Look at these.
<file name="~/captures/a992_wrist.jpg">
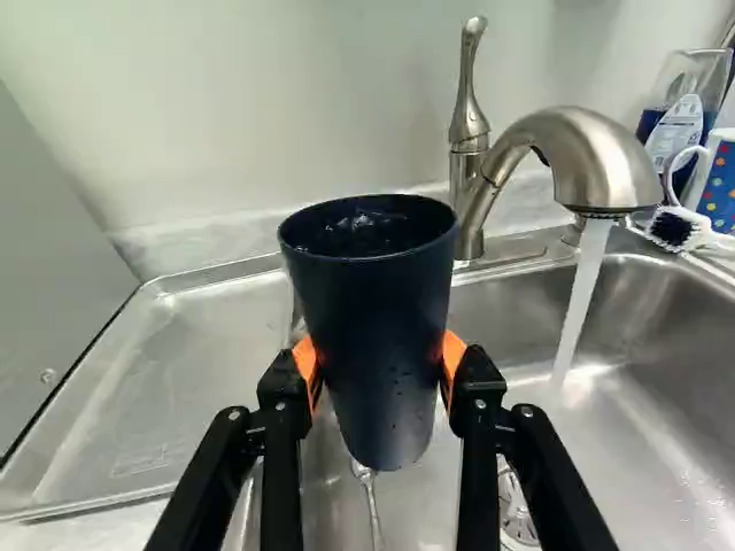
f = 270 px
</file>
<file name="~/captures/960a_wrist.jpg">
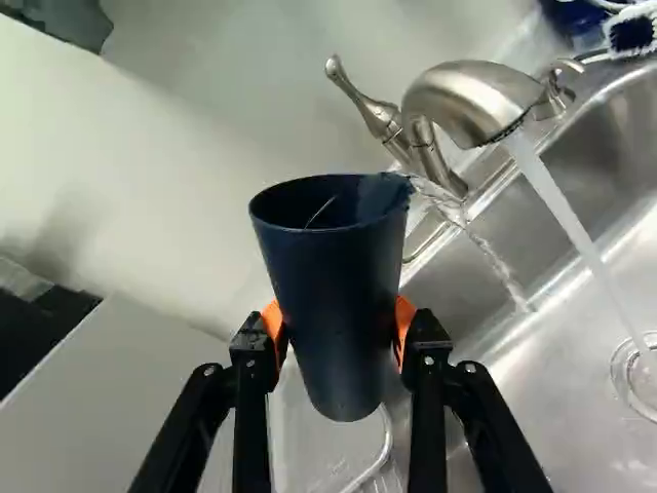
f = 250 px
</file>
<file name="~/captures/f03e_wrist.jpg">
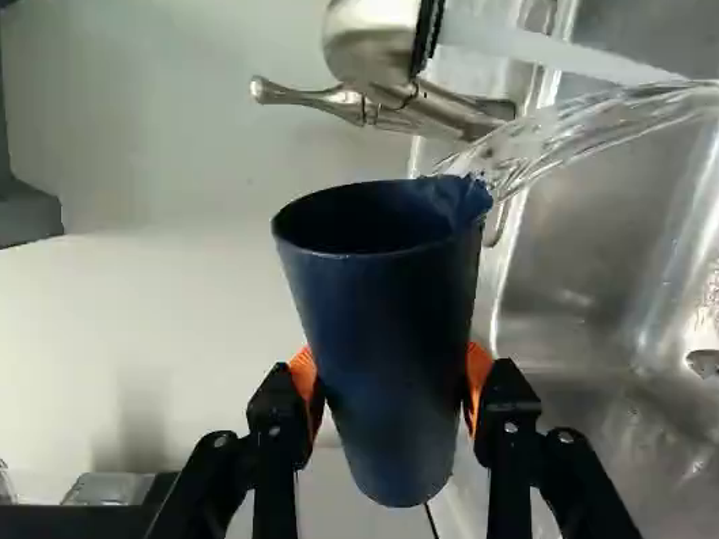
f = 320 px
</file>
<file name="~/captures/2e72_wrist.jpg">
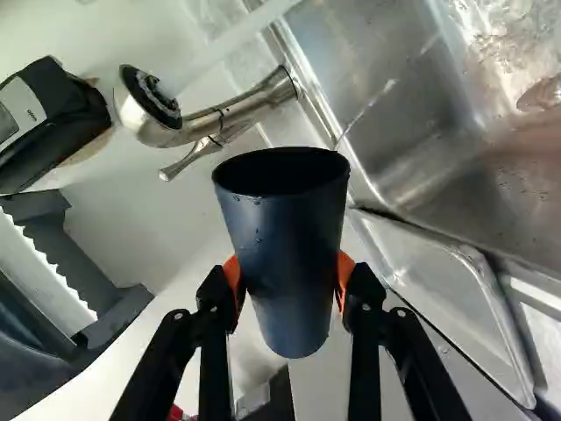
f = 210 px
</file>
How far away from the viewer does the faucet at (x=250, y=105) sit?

Approx. 31.0 cm.

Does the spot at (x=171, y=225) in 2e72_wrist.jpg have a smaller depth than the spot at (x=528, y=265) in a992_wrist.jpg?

No.

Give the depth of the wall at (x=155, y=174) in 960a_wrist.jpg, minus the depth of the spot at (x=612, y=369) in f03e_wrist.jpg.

6.8 cm.

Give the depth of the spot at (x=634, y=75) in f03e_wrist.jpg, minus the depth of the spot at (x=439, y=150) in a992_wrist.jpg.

-27.8 cm.

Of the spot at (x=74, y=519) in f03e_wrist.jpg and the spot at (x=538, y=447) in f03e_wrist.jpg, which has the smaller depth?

The spot at (x=538, y=447) in f03e_wrist.jpg.

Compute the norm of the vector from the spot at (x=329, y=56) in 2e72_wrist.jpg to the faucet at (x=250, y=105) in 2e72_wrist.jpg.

Approx. 13.1 cm.

